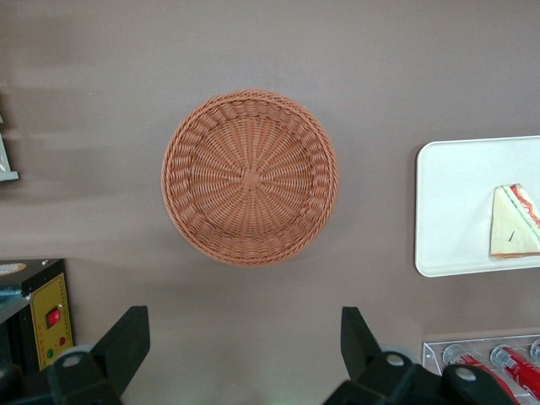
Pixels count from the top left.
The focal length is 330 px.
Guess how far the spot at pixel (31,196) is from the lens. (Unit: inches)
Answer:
Roughly 22.5in.
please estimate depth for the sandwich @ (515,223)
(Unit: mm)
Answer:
Approximately 600mm.
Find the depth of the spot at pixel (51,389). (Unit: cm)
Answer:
It's 9.3cm away.
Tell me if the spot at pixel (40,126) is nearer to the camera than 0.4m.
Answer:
no
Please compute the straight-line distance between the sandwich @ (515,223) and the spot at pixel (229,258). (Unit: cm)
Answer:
Looks like 52.6cm.
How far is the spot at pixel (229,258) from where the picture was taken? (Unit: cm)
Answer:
Maybe 56.3cm.
